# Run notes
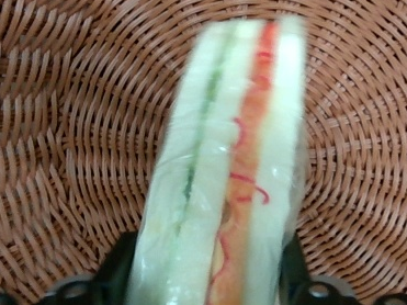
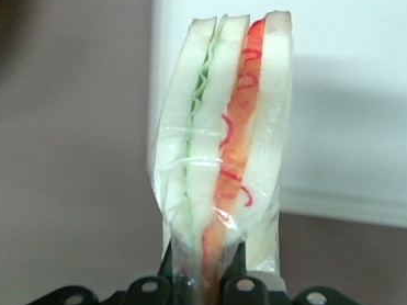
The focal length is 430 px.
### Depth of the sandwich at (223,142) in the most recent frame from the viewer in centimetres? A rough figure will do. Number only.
15

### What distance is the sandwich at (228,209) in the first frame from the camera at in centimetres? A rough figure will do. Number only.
15

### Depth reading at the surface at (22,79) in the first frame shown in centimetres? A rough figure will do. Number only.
21

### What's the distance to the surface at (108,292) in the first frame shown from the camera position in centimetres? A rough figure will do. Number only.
13

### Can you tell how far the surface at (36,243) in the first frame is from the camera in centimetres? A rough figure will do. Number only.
23

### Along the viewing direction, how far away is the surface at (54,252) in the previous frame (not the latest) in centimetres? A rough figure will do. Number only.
24

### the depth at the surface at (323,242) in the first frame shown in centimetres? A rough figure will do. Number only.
23

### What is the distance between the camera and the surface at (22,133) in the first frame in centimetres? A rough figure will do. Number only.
22

